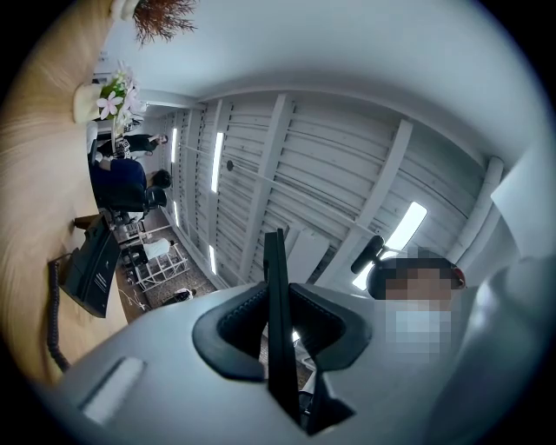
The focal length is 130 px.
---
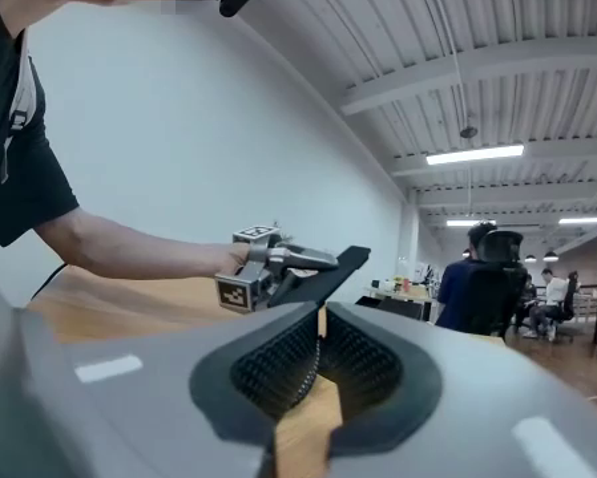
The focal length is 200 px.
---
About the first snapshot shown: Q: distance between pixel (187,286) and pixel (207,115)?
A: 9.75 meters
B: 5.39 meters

B: 5.39 meters

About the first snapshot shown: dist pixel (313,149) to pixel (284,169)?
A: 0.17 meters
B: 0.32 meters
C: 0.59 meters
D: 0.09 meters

C: 0.59 meters

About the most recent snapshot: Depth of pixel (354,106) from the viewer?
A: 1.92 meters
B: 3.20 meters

A: 1.92 meters

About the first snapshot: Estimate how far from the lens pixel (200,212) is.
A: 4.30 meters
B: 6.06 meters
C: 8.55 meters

A: 4.30 meters

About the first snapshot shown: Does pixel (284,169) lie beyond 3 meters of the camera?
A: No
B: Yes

A: No

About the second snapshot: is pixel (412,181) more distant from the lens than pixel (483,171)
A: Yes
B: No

A: Yes

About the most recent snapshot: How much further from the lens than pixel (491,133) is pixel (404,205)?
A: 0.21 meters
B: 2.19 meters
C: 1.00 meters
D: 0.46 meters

B: 2.19 meters

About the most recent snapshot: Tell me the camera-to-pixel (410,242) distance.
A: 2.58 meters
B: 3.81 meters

B: 3.81 meters

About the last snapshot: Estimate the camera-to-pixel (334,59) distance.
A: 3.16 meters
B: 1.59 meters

B: 1.59 meters

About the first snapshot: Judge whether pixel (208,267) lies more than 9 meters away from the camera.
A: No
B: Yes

A: No

